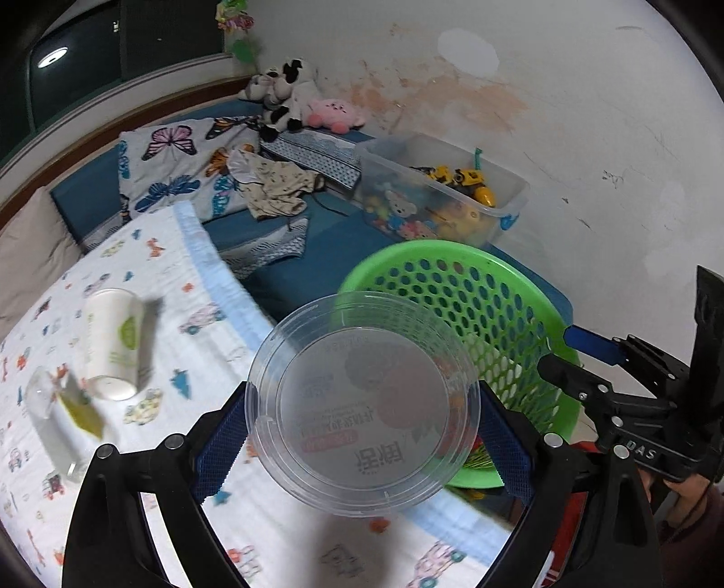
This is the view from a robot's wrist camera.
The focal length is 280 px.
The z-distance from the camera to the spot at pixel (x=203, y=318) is 24cm.
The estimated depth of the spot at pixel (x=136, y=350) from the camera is 18cm.
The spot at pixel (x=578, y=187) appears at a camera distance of 54cm.
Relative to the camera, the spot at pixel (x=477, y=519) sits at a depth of 15cm.
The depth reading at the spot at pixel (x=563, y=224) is 64cm.
